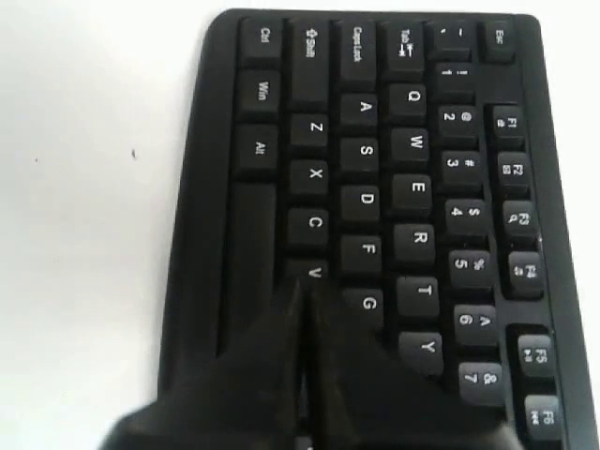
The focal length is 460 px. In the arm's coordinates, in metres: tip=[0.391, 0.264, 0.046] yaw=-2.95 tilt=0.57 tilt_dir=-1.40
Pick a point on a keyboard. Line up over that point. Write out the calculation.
Keyboard: at (371, 150)
Where the gripper would land: (300, 328)
Offset right in the image ≈ 0.027 m
Offset up in the image ≈ 0.065 m
Image right, in the arm's axes = (cos(yaw), sin(yaw)) = (cos(-2.95), sin(-2.95)) = (-0.982, -0.190)
Image up, in the arm's axes = (-sin(yaw), cos(yaw)) = (0.190, -0.982)
Move = offset right × image right + offset up × image up = 0.027 × (-0.982, -0.190) + 0.065 × (0.190, -0.982) = (-0.014, -0.069) m
Goal = tip + move = (0.391, 0.264) + (-0.014, -0.069) = (0.377, 0.195) m
Distance to move = √((-0.014)² + (-0.069)²) = 0.070 m
Already lined up (within 0.02 m)? 0.070 ≥ 0.02, so no
